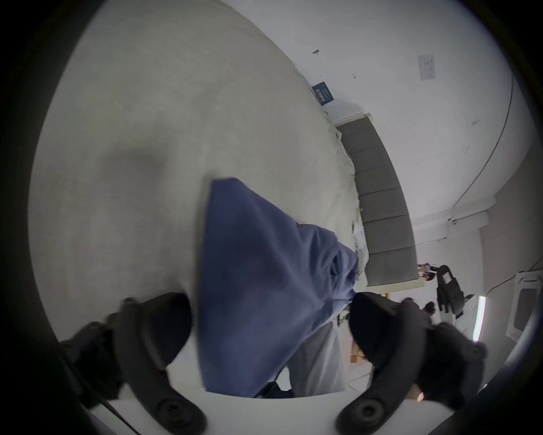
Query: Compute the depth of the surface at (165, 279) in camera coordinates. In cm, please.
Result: ~8.2 cm.
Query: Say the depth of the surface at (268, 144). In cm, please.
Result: ~20.5 cm.
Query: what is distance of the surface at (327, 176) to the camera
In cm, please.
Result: ~43.2 cm.
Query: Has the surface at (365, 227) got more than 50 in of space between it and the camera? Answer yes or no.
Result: No.
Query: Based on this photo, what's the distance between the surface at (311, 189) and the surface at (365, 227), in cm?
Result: ~58.8 cm.
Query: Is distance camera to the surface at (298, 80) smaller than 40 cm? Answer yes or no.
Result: No.
